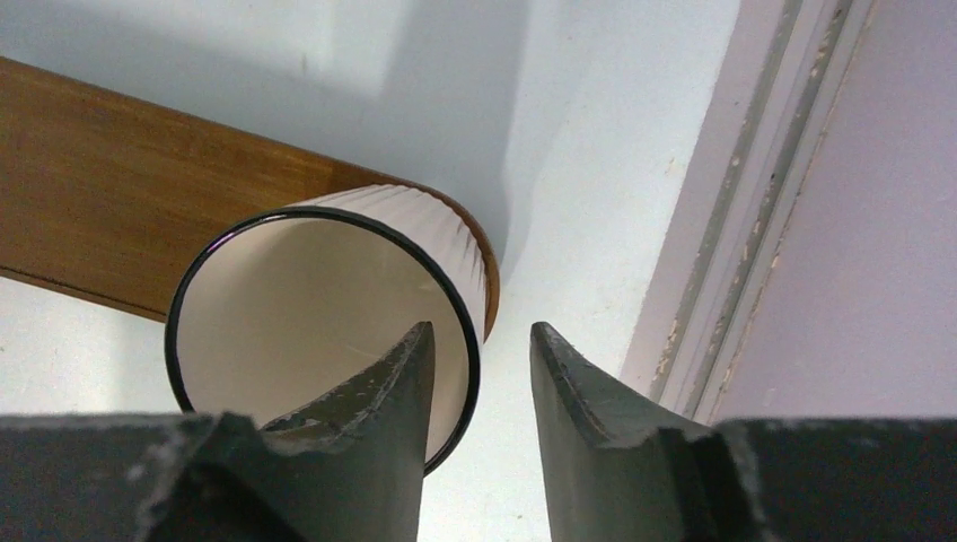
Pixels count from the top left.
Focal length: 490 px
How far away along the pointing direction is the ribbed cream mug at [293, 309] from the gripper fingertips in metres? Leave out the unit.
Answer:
0.019
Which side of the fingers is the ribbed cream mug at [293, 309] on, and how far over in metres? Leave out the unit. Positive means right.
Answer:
-0.067
